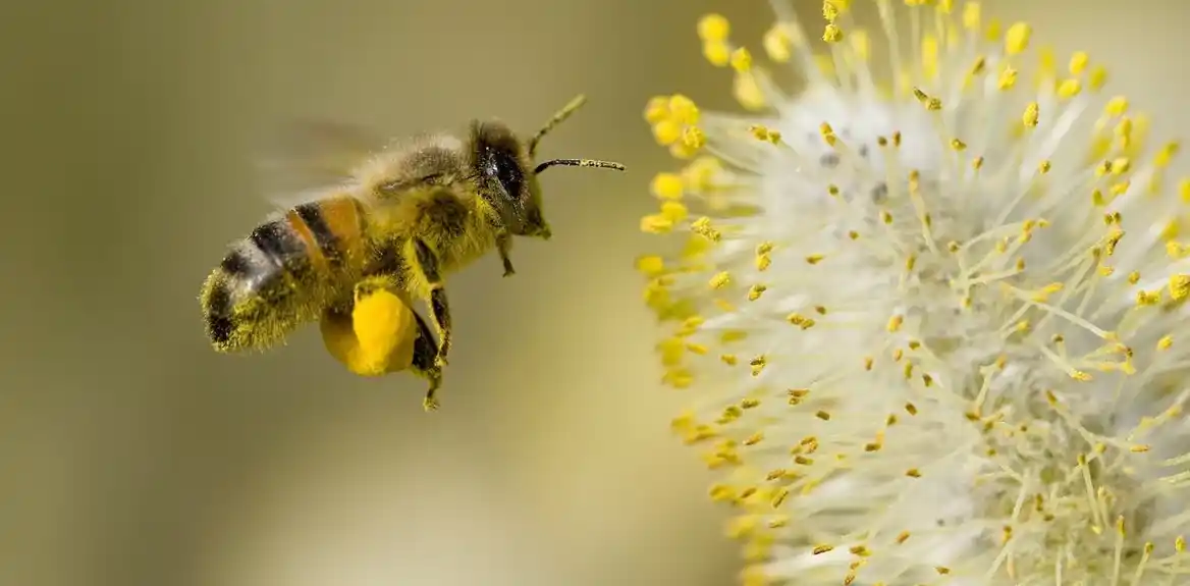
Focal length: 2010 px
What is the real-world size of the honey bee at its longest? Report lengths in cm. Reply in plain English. Lengthwise, the honey bee comes in at around 1.5 centimetres.
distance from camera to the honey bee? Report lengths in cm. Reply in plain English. The honey bee appears at a camera distance of 6.8 centimetres.
